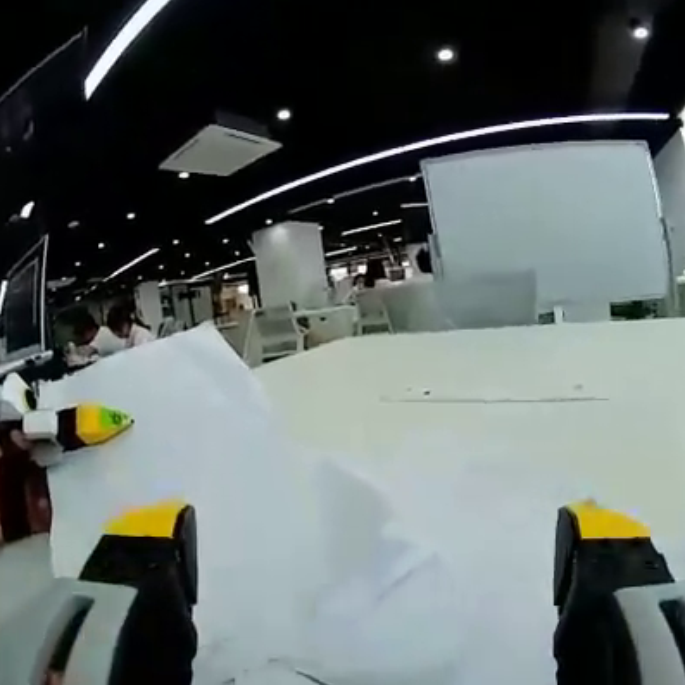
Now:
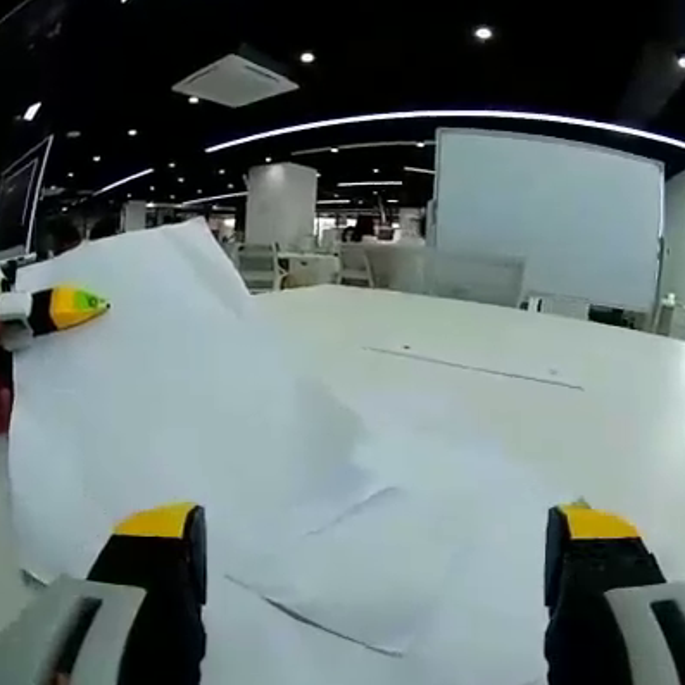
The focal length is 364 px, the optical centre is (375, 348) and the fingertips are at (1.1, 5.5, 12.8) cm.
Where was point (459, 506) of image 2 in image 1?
[485, 556]
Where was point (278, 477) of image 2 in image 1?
[301, 555]
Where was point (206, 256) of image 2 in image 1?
[215, 356]
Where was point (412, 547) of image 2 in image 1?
[437, 607]
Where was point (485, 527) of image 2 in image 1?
[512, 572]
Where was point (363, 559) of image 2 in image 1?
[389, 626]
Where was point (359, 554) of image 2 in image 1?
[385, 621]
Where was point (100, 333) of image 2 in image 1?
[127, 444]
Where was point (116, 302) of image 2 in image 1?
[137, 416]
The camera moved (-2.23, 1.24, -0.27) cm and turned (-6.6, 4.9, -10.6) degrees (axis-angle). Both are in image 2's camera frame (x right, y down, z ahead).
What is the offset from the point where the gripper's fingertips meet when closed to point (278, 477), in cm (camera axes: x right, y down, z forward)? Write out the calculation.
Match in image 1: (301, 555)
Lens distortion: too large to triangulate
Estimated depth ~ 18.8 cm
Right of the camera ~ -5.4 cm
Down from the camera ~ 7.2 cm
Offset = (right, down, depth) - fingertips = (-5.4, 7.2, 18.8) - (1.1, 5.5, 12.8) = (-6.5, 1.7, 6.0) cm
Between the fingers? no
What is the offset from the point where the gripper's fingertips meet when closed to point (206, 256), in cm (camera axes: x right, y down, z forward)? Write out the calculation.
Match in image 1: (215, 356)
Lens distortion: too large to triangulate
Estimated depth ~ 27.1 cm
Right of the camera ~ -14.0 cm
Down from the camera ~ -7.6 cm
Offset = (right, down, depth) - fingertips = (-14.0, -7.6, 27.1) - (1.1, 5.5, 12.8) = (-15.1, -13.1, 14.3) cm
Between the fingers? no
